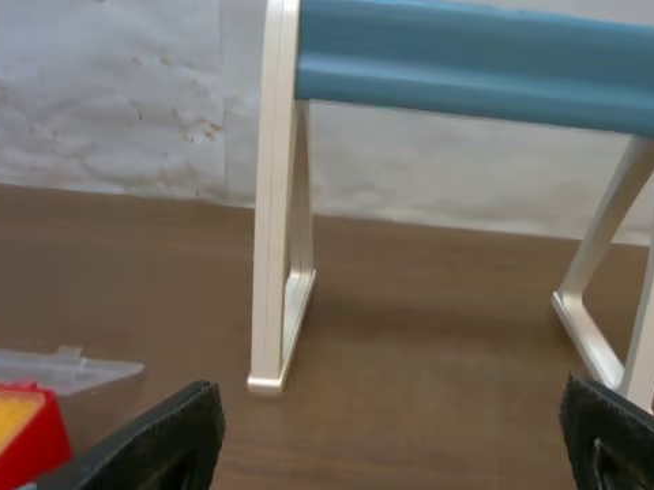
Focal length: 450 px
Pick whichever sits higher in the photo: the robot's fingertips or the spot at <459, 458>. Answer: In the photo, the robot's fingertips appear higher than the spot at <459, 458>.
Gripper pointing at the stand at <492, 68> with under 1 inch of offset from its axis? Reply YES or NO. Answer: NO.
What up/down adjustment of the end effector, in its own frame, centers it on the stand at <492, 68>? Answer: It's 3.9 centimetres up.
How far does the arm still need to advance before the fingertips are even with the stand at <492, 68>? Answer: About 24.2 centimetres, forward only.
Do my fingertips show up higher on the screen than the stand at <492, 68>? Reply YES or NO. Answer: NO.
